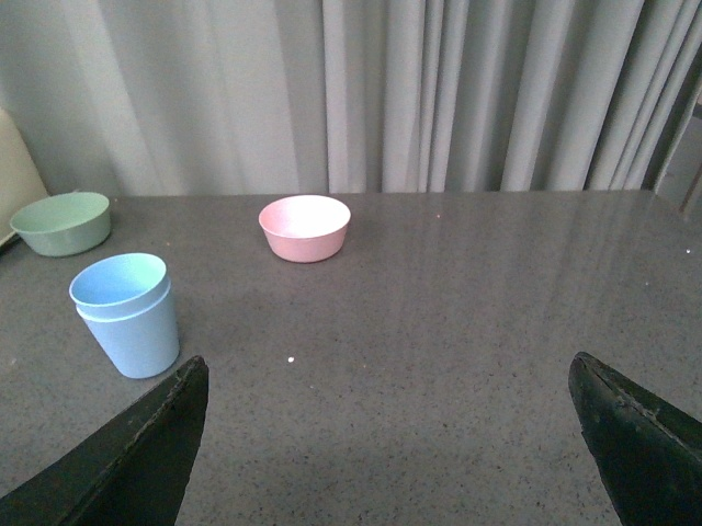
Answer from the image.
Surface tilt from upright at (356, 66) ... 1°
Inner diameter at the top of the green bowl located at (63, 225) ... 114 millimetres
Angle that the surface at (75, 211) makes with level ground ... 42°
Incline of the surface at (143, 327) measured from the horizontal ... 84°
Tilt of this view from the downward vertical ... 57°
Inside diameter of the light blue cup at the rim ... 69 millimetres
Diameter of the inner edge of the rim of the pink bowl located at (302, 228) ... 118 millimetres
